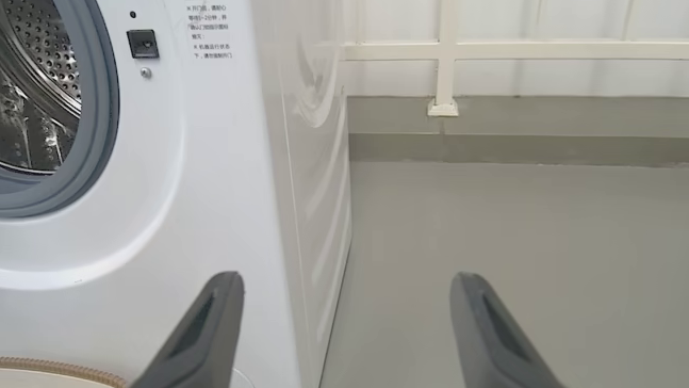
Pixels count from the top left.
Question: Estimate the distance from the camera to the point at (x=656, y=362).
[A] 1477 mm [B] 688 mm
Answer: [B]

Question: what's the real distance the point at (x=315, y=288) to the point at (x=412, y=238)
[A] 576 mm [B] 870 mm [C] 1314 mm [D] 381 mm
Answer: [D]

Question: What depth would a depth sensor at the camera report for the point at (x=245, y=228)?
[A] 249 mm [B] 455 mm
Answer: [B]

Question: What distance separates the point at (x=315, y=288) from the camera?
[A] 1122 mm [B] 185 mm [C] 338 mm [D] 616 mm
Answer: [D]

